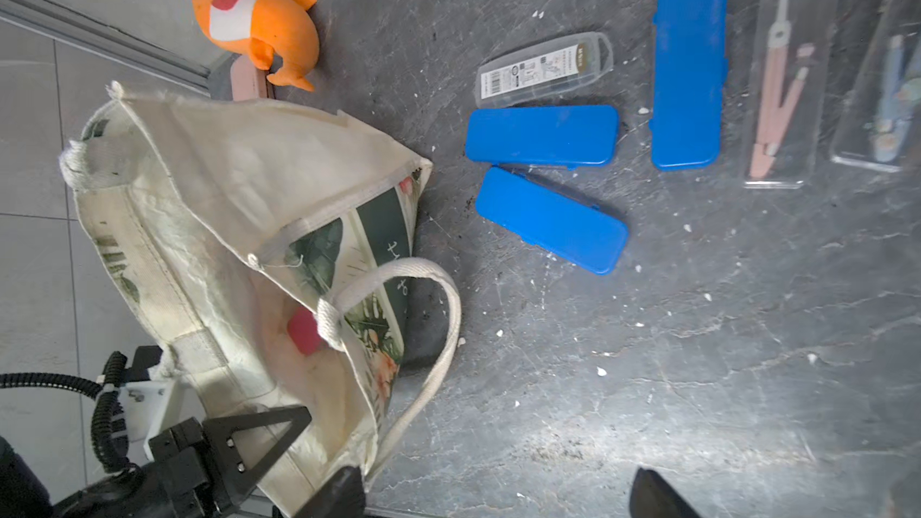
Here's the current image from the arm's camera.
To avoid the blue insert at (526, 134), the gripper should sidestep left.
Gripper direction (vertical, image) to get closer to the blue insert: up.
